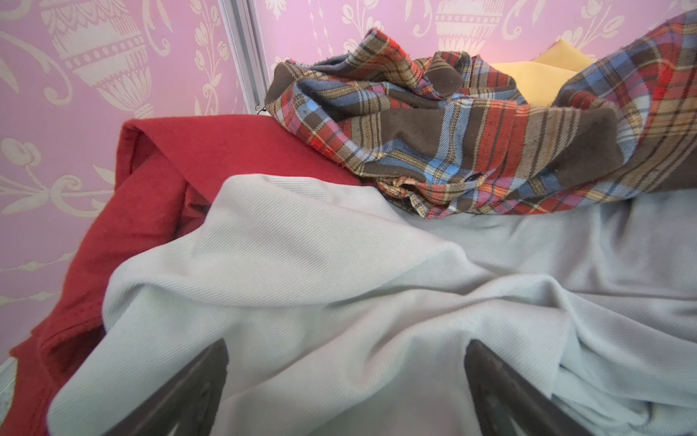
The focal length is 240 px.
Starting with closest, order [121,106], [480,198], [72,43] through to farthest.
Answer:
[480,198]
[72,43]
[121,106]

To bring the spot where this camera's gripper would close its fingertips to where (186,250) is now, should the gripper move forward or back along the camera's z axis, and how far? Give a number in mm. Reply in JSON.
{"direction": "forward", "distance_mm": 22}

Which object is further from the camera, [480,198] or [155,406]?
[480,198]

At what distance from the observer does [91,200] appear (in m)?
0.233

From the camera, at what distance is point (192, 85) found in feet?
1.059

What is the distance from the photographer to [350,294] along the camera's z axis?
0.340 ft

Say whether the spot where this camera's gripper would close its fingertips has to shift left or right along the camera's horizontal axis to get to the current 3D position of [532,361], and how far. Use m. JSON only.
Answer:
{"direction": "right", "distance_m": 0.070}

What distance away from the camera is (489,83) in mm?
238

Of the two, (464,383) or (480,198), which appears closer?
(464,383)

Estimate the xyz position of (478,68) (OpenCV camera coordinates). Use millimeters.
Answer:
(135, -138, 249)

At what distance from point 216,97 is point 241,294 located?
0.362m

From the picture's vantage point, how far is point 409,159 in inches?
6.48

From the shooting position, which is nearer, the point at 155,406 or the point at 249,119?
the point at 155,406

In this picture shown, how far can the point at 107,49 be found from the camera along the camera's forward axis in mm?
226

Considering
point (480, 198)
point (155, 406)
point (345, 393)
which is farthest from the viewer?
point (480, 198)

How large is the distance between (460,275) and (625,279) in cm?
8.7

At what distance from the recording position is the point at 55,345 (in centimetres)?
11.1

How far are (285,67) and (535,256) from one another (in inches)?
8.39

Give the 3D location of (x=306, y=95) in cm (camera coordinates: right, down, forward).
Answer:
(-2.5, -7.1, 15.7)

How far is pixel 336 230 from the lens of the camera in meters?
0.110

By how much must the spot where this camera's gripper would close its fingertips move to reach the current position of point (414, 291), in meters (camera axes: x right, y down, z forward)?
(0.032, -0.018, 0.018)

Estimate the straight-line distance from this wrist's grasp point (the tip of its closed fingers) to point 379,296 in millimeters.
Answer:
31

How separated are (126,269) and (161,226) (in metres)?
0.029

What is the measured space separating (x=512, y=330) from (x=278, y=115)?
17.2 cm

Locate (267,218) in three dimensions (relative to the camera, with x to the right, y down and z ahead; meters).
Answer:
(-0.037, 0.002, 0.114)

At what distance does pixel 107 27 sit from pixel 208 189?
220 millimetres

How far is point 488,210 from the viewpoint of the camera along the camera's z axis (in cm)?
18.1
